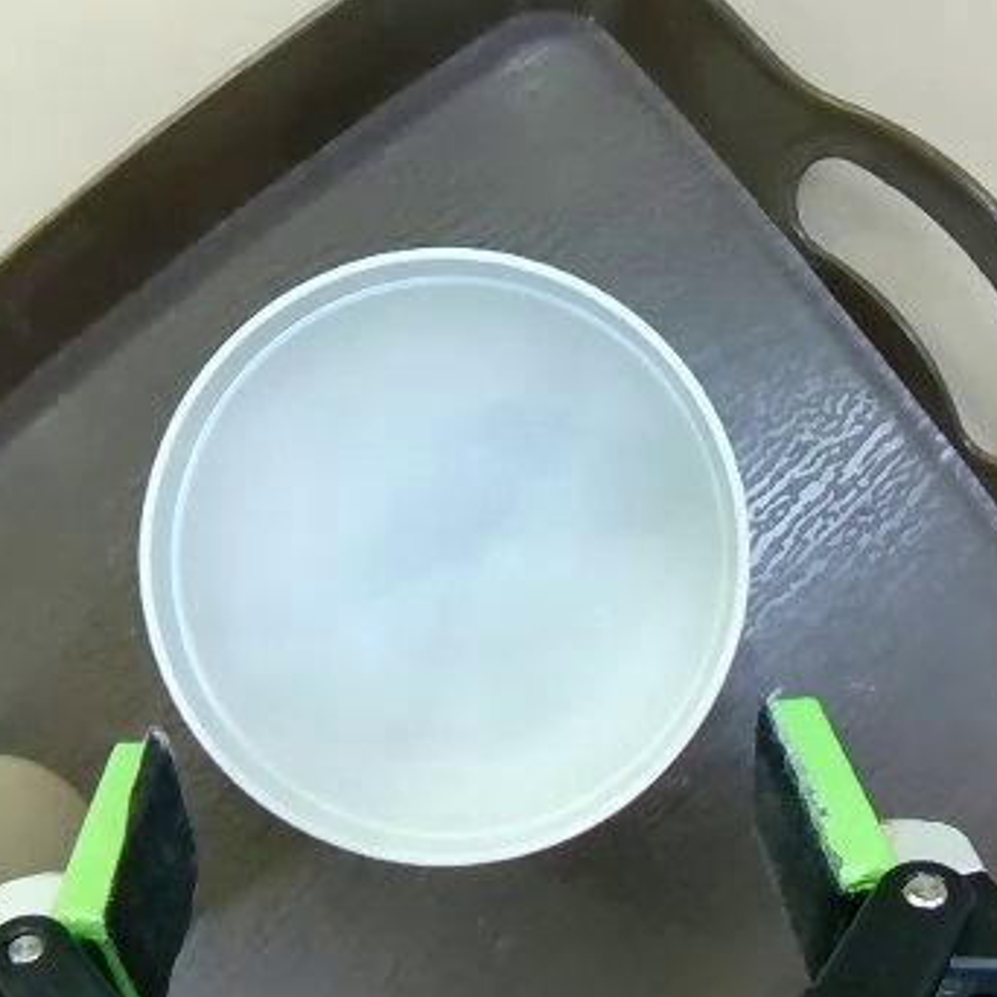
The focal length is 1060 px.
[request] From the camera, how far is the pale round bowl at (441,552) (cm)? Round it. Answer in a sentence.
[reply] Looking through the camera, the pale round bowl at (441,552) is about 23 cm away.
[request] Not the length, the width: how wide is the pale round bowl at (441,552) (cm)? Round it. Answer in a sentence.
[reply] For the pale round bowl at (441,552), the width is 12 cm.
